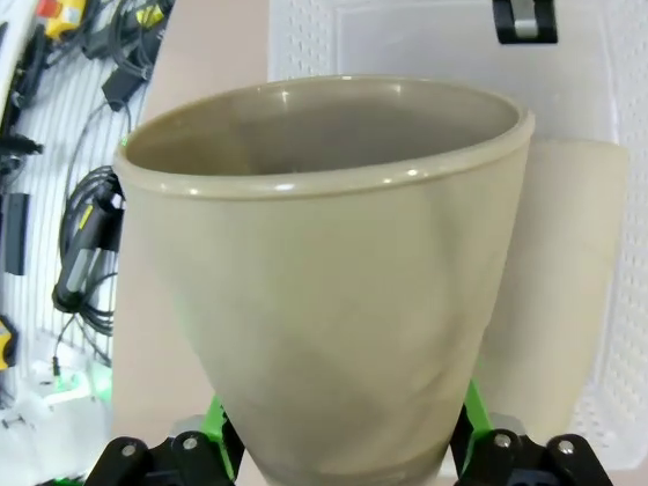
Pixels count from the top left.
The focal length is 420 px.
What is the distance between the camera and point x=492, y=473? The camera sees point x=492, y=473 at a depth of 7.9 cm.
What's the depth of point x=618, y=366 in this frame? Along the camera's viewing axis, point x=618, y=366 is 20.7 cm out.
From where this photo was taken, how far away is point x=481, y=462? In camera coordinates, point x=481, y=462 has a depth of 8.3 cm.
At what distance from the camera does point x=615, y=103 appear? From the viewpoint of this photo, point x=615, y=103 is 22.5 cm away.
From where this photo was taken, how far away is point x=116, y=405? Relative to the camera, point x=116, y=405 sits at a depth of 36.1 cm.
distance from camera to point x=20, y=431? Looking through the camera, point x=20, y=431 is about 40.7 cm away.
